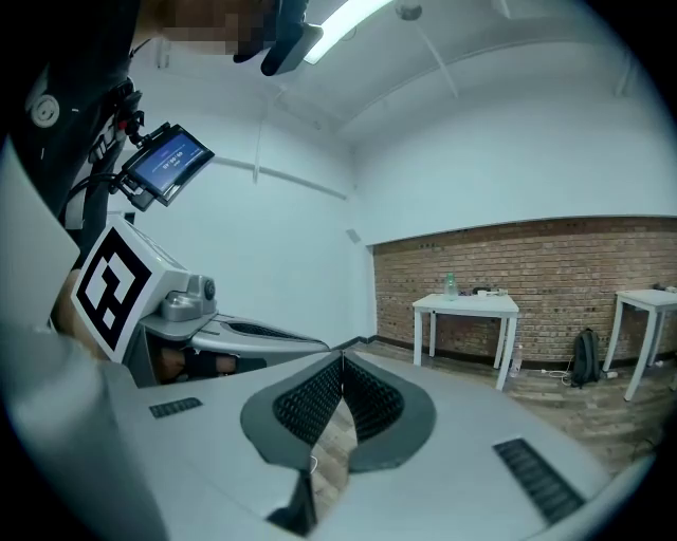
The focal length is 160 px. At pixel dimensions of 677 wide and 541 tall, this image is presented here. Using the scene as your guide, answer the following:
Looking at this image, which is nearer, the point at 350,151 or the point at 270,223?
the point at 270,223

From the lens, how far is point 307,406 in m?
0.07

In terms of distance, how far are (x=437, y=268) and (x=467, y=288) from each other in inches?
15.42

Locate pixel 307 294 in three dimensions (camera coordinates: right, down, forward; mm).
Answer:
(-378, 223, 1758)

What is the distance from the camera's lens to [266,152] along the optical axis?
54.35 inches

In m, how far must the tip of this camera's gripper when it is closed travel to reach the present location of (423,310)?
1.34

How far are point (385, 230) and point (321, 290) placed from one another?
110.2cm

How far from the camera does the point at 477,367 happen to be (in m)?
1.24

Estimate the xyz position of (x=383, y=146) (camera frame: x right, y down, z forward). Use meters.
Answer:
(0.588, -1.788, 1.852)

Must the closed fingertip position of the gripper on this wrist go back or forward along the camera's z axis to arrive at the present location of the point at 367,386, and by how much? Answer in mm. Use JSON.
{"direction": "back", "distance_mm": 30}

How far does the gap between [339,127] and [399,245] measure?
6.400 feet

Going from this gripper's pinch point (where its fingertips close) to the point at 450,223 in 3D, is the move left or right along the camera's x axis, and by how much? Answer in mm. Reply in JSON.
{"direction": "right", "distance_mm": 1111}

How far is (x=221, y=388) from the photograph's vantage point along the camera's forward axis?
0.06m

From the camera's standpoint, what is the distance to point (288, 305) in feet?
5.26

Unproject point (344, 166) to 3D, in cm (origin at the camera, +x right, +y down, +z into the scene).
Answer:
(4.6, -161.0, 212.7)

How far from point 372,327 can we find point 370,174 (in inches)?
87.95

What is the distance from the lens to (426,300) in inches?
54.44

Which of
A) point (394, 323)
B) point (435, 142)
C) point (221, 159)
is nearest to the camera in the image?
point (221, 159)

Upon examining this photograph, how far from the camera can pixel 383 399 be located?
0.07m

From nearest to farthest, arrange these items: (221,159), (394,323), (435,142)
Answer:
(221,159), (435,142), (394,323)

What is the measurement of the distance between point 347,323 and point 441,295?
4.102 ft

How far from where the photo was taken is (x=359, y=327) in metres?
2.29

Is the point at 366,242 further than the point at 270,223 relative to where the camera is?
Yes

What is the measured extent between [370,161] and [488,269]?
6.740ft

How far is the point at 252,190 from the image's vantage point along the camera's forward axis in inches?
52.75

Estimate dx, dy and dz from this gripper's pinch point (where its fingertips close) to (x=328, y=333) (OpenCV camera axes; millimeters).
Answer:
(-153, 689, 1836)

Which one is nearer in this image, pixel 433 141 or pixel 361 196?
pixel 433 141
